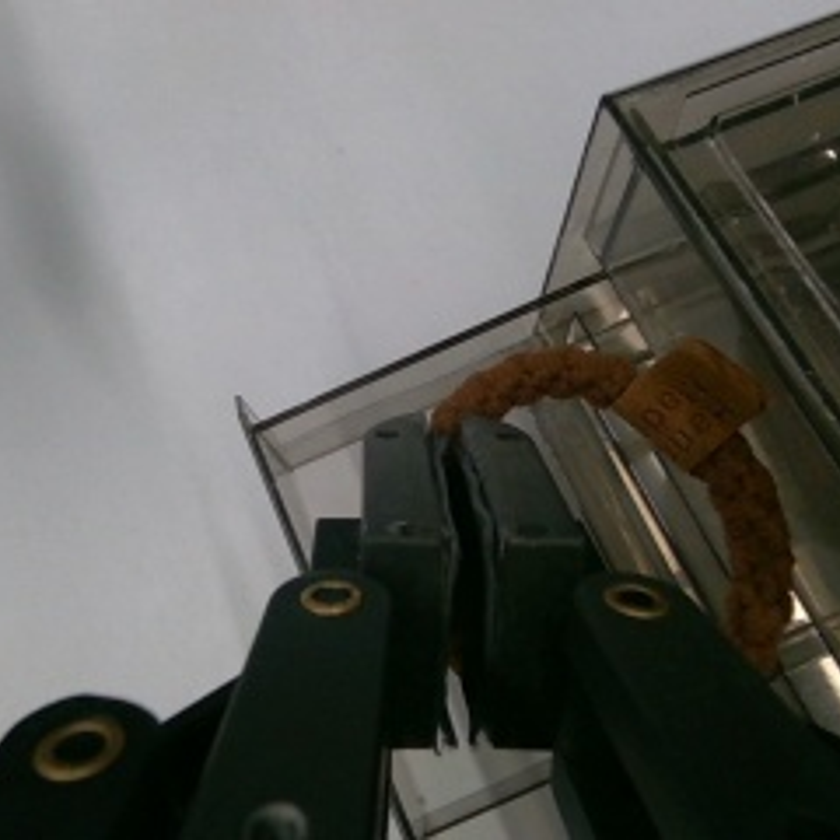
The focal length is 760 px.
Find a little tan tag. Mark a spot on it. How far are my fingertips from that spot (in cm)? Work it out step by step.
Where the fingertips would meet: at (422, 464), depth ≈ 11.2 cm
Little tan tag: at (691, 400), depth ≈ 8.6 cm
Ahead = object depth − fingertip depth = 8.6 − 11.2 = -2.6 cm
Right of the fingertips ≈ 2.8 cm
Down from the fingertips ≈ -0.9 cm
Distance = √(ahead² + right² + down²) = √((-2.6)² + 2.8² + (-0.9)²) = 3.9 cm
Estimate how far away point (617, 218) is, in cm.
11.9
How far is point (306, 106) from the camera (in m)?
0.242
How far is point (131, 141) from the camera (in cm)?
24.2
